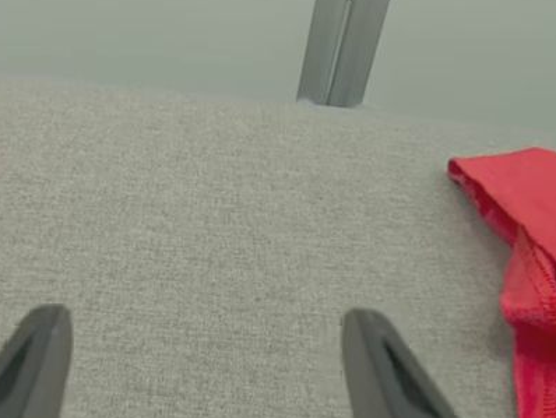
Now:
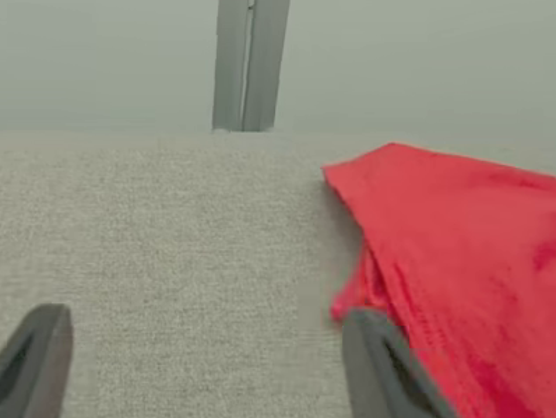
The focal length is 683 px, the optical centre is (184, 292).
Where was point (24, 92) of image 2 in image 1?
[104, 40]
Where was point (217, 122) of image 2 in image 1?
[302, 93]
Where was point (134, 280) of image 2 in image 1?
[244, 272]
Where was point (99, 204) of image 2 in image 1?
[202, 178]
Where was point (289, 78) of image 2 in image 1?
[387, 53]
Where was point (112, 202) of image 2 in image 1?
[216, 176]
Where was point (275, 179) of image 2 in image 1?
[396, 168]
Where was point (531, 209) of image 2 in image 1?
out of view
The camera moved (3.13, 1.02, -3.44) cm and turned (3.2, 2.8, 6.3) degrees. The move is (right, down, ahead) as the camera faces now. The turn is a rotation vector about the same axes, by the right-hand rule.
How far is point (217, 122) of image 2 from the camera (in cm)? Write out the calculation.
In image 1: (302, 93)
Lens distortion: small
Without the rotation = (302, 93) rotated by (-3.2, -2.8, -6.3) degrees = (247, 125)
Disparity in x = 247 − 217 = 30 px
Pixels from centre = 247 − 184 = 63 px
Depth = (focal length × move right − pixels from centre × move ahead) ÷ disparity = (683 × 3.13 − 63 × (-3.44)) ÷ 30 = (2137.79 − (-216.72)) ÷ 30 = 2354.51 ÷ 30 = 78.5 cm
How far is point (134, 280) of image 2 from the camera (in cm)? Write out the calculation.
In image 1: (244, 272)
Lens distortion: small
Without the rotation = (244, 272) rotated by (-3.2, -2.8, -6.3) degrees = (210, 305)
Disparity in x = 210 − 134 = 76 px
Pixels from centre = 210 − 184 = 26 px
Depth = (focal length × move right − pixels from centre × move ahead) ÷ disparity = (683 × 3.13 − 26 × (-3.44)) ÷ 76 = (2137.79 − (-89.44)) ÷ 76 = 2227.23 ÷ 76 = 29.3 cm
